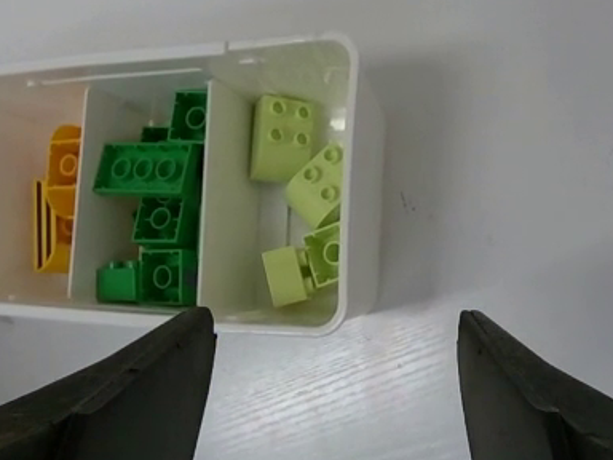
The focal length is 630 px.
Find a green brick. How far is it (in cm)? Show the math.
Location: (284, 120)
Edge pixels: (277, 181), (287, 97)
Size in the image = √((287 - 277)² + (181 - 97)²) = 85 px
True size ≈ 5.0 cm
Depth = focal length × true size / size in the image = 630 × 5.0 / 85 = 37.1 cm
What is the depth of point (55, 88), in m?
0.376
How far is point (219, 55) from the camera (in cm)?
31.3
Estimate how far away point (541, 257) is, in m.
0.342
